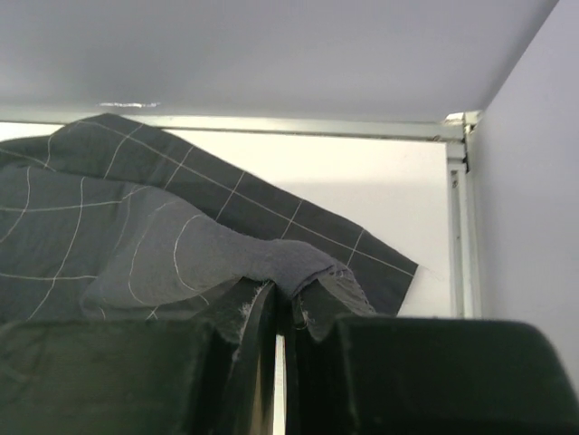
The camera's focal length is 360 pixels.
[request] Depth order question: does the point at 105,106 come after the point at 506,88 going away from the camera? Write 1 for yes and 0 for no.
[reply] 1
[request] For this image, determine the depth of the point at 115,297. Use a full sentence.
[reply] The range from the camera to the point at 115,297 is 40.4 cm.
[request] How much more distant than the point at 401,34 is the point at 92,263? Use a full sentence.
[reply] Compared with the point at 401,34, the point at 92,263 is farther from the lens by 8.1 cm.
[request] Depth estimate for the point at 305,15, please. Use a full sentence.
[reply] Measured from the camera, the point at 305,15 is 34.8 cm away.
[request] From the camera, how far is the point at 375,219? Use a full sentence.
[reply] The estimated depth of the point at 375,219 from the camera is 44.5 cm.
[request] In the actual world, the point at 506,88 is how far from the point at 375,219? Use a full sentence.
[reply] The segment joining the point at 506,88 and the point at 375,219 has a length of 21.0 cm.
